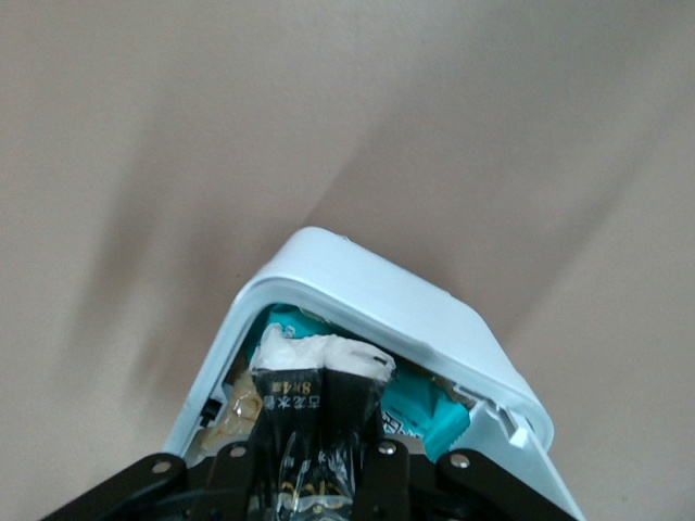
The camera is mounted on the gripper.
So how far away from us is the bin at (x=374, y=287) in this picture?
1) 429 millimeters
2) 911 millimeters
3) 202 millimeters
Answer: 3
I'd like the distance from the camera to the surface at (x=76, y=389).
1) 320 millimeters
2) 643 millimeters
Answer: 1
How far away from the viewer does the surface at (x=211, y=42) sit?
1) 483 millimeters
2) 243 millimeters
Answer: 2
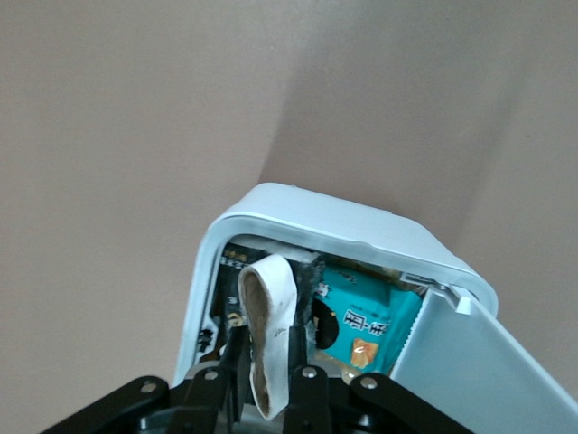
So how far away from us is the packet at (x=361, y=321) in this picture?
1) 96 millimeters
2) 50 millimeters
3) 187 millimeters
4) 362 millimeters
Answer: 3
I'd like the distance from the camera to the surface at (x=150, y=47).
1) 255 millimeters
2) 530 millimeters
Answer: 1
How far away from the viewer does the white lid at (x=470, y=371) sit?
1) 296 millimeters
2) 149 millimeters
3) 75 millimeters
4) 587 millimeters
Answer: 2
